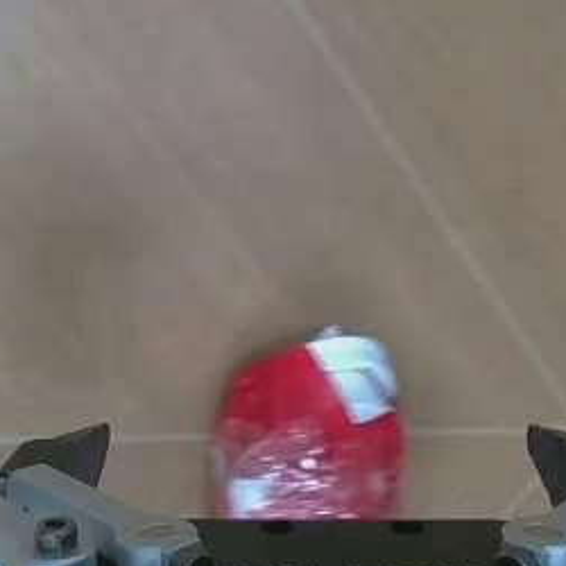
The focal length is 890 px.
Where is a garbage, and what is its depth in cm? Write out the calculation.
Pixel: (309, 429)
Edges: (213, 424), (401, 424)
Span in the image = 401 - 213 = 188 px
Actual span ≈ 5.2 cm
Depth = focal length · actual span / span in the image = 890 · 5.2 / 188 = 24.6 cm
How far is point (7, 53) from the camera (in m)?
0.223
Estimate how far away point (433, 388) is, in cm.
28.4
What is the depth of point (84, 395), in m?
0.240
